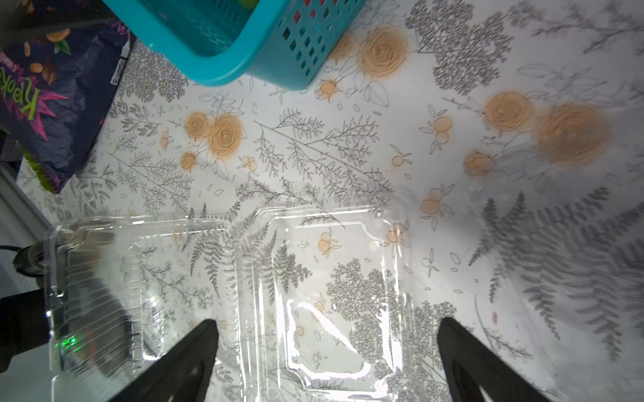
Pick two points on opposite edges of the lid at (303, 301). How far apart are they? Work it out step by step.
True span ~ 16.6 cm
Edge pixels: (240, 302), (411, 301)
Span in pixels = sqrt((411 - 240)**2 + (302 - 301)**2) = 171 px
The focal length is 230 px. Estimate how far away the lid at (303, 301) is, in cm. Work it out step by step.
Distance from the camera = focal length * true span / span in pixels = 230 * 16.6 / 171 = 22.3 cm
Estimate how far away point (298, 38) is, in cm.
15.3
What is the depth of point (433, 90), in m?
0.18
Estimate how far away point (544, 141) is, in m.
0.16
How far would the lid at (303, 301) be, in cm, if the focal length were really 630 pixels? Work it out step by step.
Distance from the camera = focal length * true span / span in pixels = 630 * 16.6 / 171 = 61.2 cm
